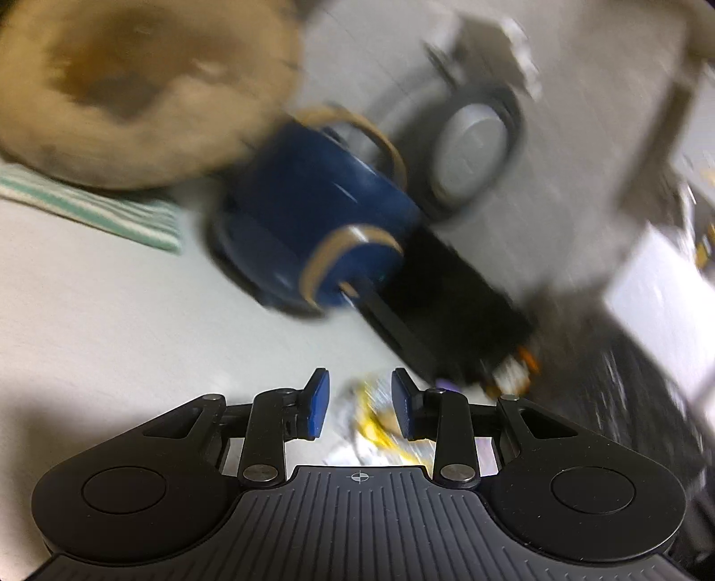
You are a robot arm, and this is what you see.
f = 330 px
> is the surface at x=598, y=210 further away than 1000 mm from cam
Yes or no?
No.
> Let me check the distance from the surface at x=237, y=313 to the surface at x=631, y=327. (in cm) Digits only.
55.6
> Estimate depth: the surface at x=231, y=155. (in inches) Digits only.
13.3
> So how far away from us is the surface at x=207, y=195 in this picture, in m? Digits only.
0.452
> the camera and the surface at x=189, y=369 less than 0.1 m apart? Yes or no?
No.
